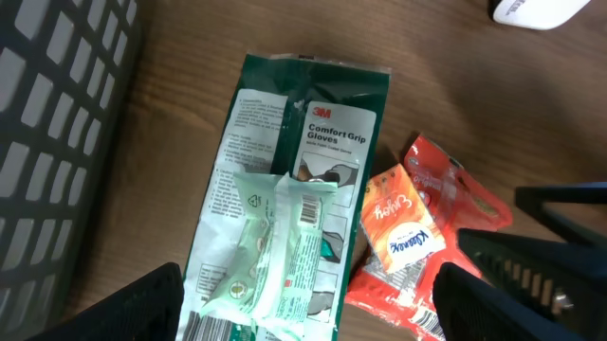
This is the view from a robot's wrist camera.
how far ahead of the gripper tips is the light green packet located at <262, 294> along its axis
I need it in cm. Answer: 8.6 centimetres
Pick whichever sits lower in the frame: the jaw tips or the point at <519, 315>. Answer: the point at <519, 315>
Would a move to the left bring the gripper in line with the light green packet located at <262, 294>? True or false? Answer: true
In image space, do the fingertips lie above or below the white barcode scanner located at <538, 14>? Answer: below
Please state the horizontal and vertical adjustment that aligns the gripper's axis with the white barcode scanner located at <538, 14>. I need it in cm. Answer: right by 25.4 centimetres and up by 7.9 centimetres
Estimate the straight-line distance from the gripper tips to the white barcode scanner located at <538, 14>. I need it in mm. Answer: 404 millimetres
